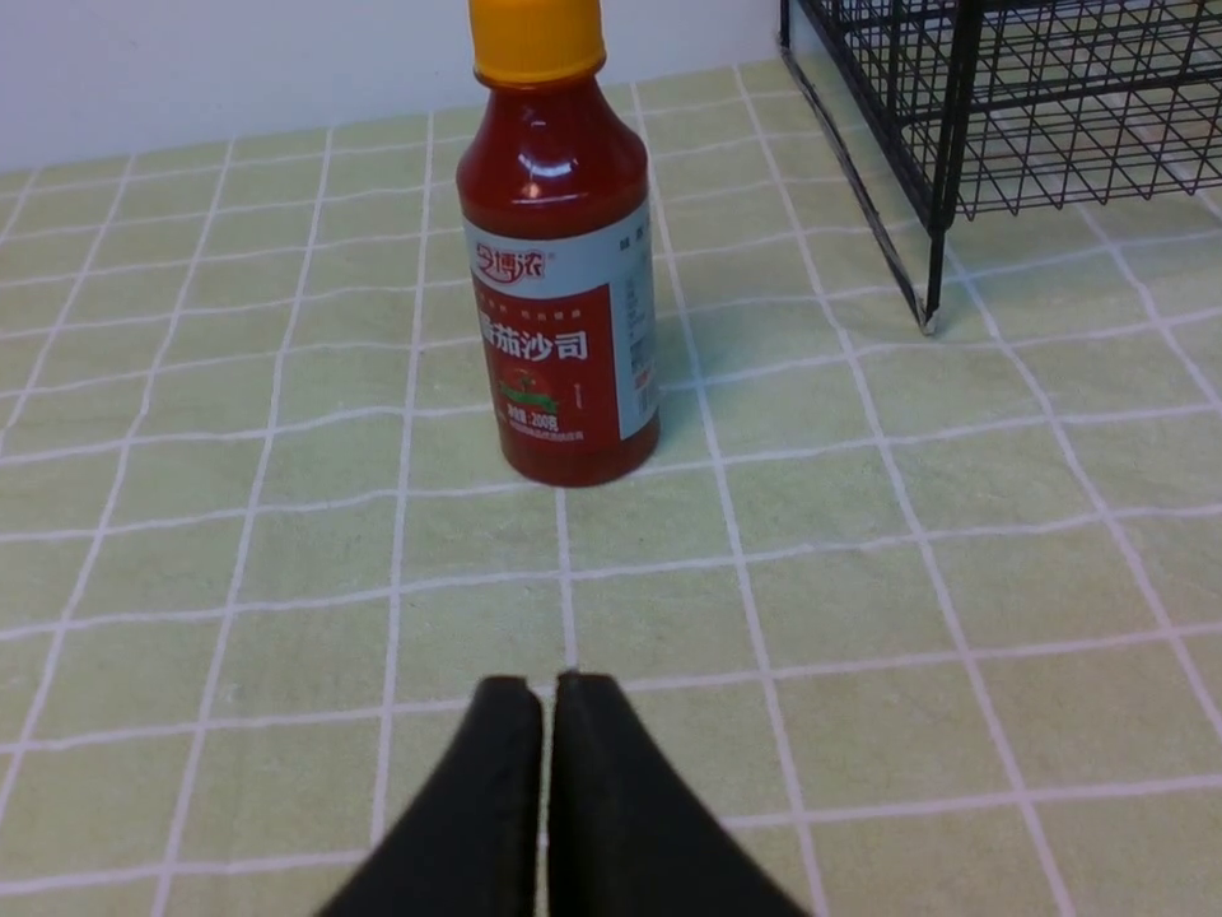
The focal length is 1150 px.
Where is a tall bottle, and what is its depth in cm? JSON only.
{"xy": [551, 167], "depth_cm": 28.5}
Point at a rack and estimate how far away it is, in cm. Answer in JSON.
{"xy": [1180, 129], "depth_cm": 45.8}
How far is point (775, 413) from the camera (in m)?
0.362
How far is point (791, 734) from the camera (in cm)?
27.5
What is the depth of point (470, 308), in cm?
42.9
